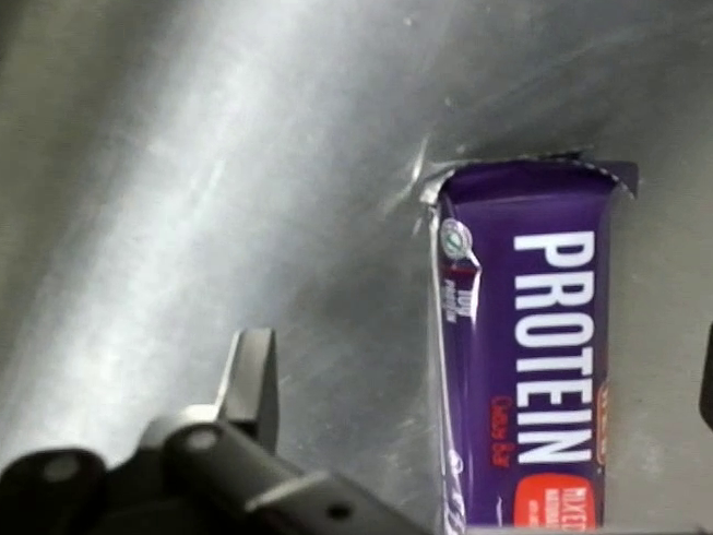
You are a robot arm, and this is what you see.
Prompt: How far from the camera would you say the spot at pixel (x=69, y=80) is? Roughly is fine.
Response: Approximately 169 millimeters

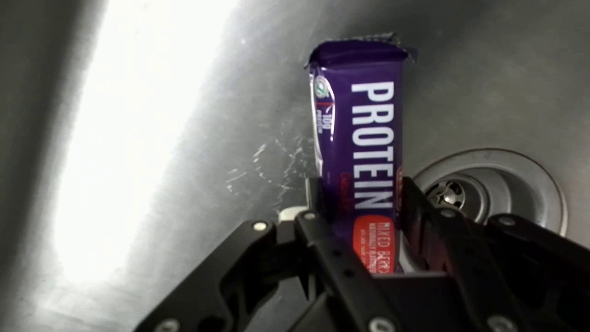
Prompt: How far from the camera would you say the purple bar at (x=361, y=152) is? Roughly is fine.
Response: Approximately 141 millimeters

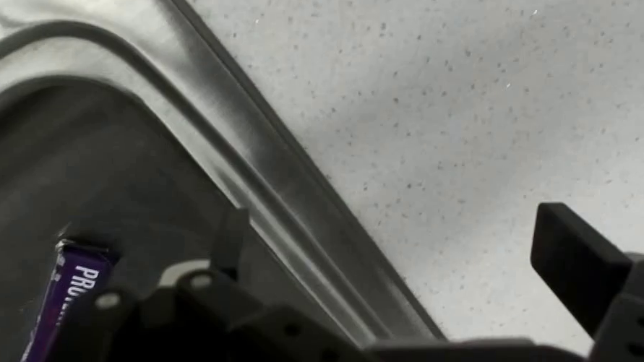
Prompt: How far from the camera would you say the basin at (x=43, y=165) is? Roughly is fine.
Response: Approximately 380 millimeters

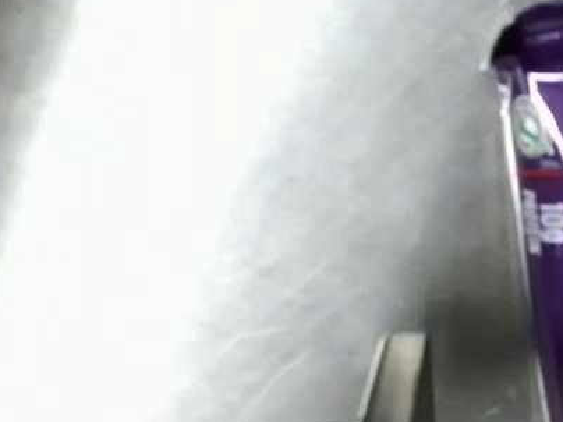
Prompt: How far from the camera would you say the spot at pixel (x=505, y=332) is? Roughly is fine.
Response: Approximately 170 millimeters

